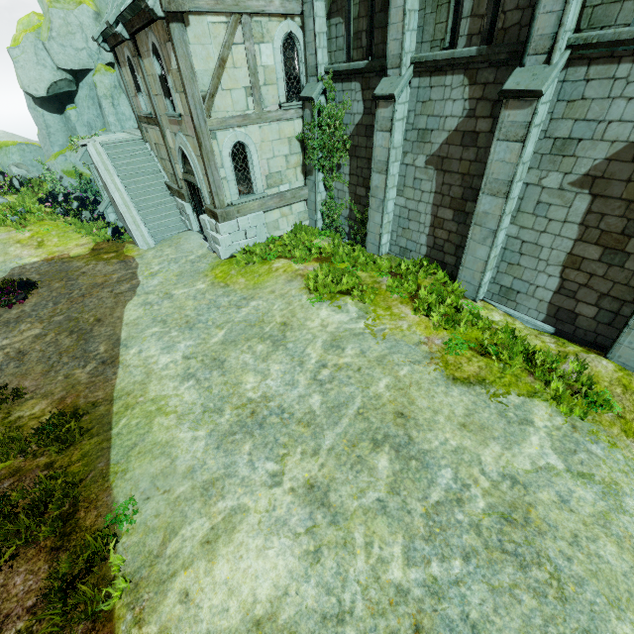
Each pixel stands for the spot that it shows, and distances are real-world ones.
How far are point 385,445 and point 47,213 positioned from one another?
832 inches

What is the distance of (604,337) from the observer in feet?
23.4

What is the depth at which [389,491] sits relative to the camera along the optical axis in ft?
16.0

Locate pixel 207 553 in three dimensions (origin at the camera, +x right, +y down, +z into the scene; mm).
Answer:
(-1578, 3406, 4570)

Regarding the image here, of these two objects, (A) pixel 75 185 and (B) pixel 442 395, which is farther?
(A) pixel 75 185

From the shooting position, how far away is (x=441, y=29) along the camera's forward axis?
303 inches

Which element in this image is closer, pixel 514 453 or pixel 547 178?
pixel 514 453

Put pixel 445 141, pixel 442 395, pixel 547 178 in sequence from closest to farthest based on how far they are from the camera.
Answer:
pixel 442 395
pixel 547 178
pixel 445 141

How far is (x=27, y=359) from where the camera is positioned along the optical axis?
8.80 metres

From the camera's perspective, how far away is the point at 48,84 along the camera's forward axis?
18.7 metres

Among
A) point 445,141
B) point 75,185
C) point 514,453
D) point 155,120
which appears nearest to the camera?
point 514,453

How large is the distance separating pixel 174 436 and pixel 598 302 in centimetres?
950

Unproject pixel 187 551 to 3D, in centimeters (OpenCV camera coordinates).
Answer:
(-190, 345, 466)

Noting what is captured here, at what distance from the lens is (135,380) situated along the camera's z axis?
7691mm

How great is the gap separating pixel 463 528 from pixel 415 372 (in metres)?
2.92

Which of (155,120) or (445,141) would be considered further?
(155,120)

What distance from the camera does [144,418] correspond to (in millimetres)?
6754

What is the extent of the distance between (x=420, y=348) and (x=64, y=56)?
25.2 m

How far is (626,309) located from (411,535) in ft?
21.4

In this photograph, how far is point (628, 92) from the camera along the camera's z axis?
223 inches

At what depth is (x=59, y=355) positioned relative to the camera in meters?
8.83

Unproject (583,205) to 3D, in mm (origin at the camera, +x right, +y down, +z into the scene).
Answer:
(5612, -2343, 6664)

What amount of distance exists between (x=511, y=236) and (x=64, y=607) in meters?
10.9
